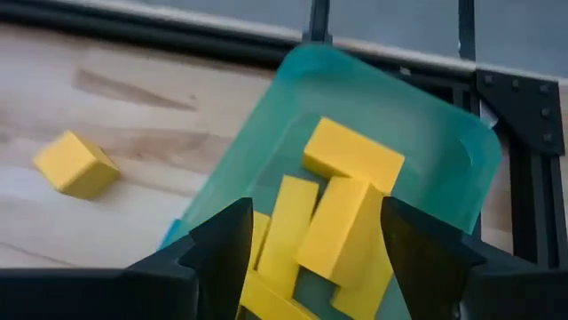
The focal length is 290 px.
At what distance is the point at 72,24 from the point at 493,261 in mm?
313

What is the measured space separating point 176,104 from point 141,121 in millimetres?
29

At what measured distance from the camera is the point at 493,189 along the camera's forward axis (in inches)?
8.32

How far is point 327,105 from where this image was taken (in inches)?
8.82

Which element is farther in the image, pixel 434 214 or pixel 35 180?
pixel 35 180

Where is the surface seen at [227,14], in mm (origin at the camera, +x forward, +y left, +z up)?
(248, 53, 128)

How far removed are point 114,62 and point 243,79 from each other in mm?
110

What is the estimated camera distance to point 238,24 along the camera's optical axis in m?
0.237

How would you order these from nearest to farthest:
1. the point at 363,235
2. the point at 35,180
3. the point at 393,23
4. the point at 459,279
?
the point at 459,279, the point at 363,235, the point at 35,180, the point at 393,23

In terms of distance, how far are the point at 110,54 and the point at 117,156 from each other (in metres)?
0.093

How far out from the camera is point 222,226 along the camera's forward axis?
0.080 metres

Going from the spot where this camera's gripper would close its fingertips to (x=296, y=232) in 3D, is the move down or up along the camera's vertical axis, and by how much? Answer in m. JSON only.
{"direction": "down", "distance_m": 0.025}

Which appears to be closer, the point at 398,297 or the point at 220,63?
the point at 398,297

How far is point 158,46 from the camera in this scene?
0.241 metres

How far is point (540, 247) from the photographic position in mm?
181

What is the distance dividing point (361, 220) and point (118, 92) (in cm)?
21.1

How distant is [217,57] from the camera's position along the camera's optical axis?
0.784 ft

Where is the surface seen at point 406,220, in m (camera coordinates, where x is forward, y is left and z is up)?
(0.084, -0.035, -0.017)

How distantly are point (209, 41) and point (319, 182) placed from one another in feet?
0.469

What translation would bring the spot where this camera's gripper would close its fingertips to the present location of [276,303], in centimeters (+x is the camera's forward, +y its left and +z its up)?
(3.3, 1.6, -5.1)

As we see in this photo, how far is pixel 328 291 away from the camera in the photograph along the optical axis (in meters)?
0.182

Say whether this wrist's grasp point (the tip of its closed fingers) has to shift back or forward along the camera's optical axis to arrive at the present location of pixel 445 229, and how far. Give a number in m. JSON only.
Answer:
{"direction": "back", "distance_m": 0.033}

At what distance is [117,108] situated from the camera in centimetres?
22.6

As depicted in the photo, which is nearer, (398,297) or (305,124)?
(398,297)

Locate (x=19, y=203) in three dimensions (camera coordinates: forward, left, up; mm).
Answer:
(202, 191, -29)

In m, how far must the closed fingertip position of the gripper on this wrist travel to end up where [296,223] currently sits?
0.076

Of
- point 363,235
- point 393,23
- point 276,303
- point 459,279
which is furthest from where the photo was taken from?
point 393,23
